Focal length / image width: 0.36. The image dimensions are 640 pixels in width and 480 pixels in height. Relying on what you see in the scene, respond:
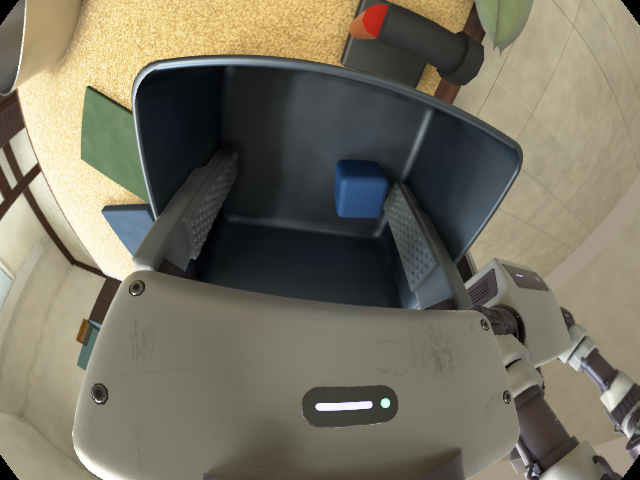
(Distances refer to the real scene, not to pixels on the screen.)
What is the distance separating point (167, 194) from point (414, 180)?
13.6cm

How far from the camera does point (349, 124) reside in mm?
124

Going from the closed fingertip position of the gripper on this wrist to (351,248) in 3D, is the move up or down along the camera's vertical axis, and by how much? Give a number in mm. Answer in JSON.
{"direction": "down", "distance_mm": 46}

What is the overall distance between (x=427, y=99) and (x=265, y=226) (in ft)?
0.471

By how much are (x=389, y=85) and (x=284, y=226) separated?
138mm

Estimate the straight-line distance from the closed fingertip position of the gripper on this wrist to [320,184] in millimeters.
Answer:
12

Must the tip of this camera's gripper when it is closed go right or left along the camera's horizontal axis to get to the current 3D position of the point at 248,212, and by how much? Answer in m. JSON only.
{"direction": "left", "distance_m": 0.051}

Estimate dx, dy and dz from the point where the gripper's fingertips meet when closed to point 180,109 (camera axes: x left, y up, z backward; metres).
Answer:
(0.051, 0.010, 0.073)

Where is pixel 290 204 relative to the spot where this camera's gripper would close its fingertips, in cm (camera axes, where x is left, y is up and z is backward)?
(1.9, -1.4, -2.2)

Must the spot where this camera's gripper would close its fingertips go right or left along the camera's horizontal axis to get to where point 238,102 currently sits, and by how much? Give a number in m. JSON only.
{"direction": "left", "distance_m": 0.044}

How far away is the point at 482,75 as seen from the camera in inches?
30.51

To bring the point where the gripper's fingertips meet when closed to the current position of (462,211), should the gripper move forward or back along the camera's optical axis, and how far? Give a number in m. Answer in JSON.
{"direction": "back", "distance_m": 0.049}

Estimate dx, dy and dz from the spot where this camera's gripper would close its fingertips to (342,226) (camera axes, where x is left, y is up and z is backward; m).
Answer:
(-0.019, -0.029, -0.038)

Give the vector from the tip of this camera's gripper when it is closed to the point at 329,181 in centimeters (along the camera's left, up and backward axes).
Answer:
(-0.8, -0.1, -1.0)

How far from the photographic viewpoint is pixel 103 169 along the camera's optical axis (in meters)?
0.381

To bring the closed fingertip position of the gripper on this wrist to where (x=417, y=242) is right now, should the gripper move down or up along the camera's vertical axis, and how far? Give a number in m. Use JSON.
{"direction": "down", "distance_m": 0.041}

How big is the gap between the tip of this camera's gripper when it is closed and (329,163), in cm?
1.2

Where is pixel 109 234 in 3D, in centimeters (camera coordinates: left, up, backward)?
(75.1, 2.0, -58.8)

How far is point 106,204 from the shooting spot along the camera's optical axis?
0.482 metres

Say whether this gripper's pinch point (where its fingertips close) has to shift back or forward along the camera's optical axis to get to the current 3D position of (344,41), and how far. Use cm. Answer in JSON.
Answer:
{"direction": "forward", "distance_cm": 10.3}
